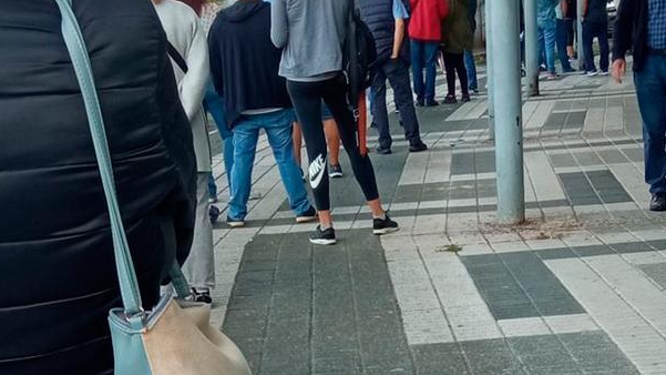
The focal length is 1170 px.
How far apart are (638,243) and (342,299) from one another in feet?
6.38

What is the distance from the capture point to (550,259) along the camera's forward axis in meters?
6.68

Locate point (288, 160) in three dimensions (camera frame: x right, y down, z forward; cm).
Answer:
(-31, -19, 822)

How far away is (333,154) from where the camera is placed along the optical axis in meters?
10.1

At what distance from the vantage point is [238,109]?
319 inches

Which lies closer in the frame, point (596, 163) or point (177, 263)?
point (177, 263)

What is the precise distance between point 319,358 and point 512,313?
41.0 inches

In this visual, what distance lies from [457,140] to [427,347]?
741 centimetres

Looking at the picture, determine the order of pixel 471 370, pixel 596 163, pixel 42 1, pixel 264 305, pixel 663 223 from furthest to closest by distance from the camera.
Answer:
1. pixel 596 163
2. pixel 663 223
3. pixel 264 305
4. pixel 471 370
5. pixel 42 1

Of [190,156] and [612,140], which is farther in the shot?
[612,140]

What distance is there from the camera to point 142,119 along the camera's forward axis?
6.57 ft

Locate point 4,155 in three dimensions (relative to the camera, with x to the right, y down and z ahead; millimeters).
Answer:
(-518, -50, 1881)

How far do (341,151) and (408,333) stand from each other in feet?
21.9

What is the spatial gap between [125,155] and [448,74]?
585 inches

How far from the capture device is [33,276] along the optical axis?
75.6 inches

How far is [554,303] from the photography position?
5.72 meters

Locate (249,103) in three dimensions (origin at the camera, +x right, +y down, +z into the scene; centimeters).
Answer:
(-57, -58, 809)

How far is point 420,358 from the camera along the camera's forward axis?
5042 mm

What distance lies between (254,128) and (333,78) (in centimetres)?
107

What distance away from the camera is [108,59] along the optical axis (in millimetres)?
1946

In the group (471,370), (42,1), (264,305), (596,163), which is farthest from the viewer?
(596,163)

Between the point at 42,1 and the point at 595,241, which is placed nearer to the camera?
the point at 42,1

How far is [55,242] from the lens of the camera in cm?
192
